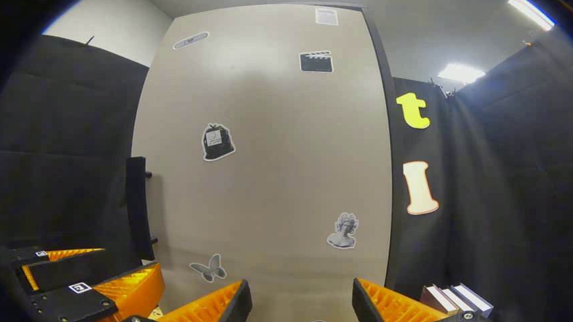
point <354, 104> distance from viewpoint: 222 mm
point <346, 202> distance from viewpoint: 206 mm
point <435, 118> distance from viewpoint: 1043 mm
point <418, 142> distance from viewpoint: 996 mm
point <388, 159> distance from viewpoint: 214 mm
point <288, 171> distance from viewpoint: 209 mm
